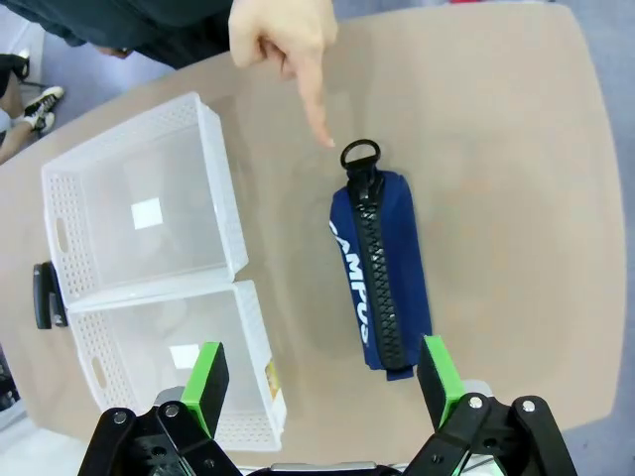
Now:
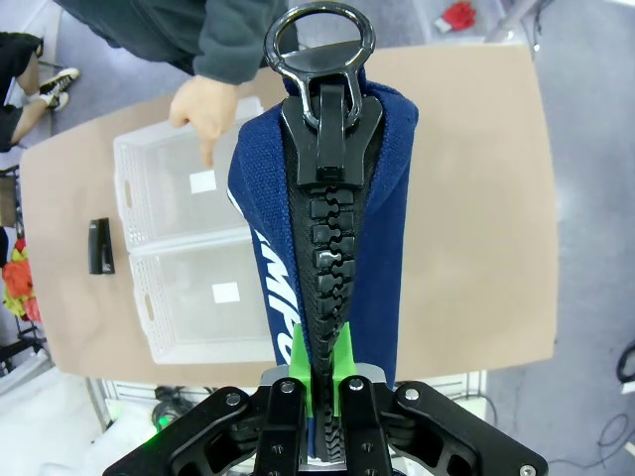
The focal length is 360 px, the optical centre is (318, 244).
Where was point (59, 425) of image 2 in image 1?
[62, 460]
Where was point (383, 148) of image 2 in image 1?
moved
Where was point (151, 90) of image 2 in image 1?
hidden
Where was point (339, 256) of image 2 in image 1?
moved
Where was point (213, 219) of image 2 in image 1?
[162, 263]
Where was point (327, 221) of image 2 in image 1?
moved
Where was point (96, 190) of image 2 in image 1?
[40, 228]
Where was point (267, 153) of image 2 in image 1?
moved
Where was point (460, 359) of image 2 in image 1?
hidden
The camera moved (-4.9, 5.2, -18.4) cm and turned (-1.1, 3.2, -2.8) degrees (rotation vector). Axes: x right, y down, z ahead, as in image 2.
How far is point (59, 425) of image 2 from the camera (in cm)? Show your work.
Match in image 1: (62, 460)
Lens distortion: too large to triangulate
Estimated depth ≈ 141.6 cm
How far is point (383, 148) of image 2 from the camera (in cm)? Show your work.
Match in image 1: it moved, so can't triangulate
Estimated depth ≈ 10.8 cm
